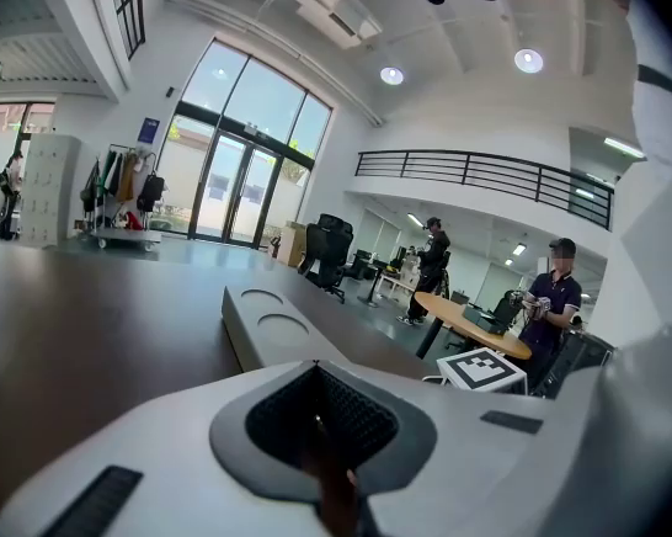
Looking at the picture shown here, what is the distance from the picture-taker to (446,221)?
5.228 m

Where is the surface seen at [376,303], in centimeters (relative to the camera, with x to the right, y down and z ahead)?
(81.8, 71.0, 373.4)

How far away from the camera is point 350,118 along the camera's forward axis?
4.810 m

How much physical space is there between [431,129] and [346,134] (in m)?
2.406

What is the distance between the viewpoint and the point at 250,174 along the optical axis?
12.690 feet

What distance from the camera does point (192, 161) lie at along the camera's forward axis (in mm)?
2882

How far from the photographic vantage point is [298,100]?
387.2 cm

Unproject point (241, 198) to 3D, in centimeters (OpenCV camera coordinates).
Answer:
(-221.2, -167.8, 394.4)

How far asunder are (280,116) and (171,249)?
398.6 cm

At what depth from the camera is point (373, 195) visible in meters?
5.346

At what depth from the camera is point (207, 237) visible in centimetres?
367.5

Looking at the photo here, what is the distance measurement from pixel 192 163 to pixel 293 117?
2.783m

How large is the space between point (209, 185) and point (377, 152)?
462.5 centimetres

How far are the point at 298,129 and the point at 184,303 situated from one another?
5.443 m

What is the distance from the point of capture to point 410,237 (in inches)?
317.64

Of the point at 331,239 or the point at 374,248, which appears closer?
the point at 331,239

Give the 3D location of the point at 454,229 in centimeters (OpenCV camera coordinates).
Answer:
(398.5, -129.0, 571.4)

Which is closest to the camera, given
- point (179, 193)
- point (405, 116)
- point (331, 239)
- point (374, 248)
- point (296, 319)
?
point (296, 319)

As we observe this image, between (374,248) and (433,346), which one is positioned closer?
(433,346)

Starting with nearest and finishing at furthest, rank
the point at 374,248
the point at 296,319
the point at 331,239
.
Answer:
the point at 296,319 < the point at 331,239 < the point at 374,248

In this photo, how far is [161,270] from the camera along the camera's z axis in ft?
1.335

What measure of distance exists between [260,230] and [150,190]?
2688 mm

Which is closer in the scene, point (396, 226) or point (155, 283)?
point (155, 283)
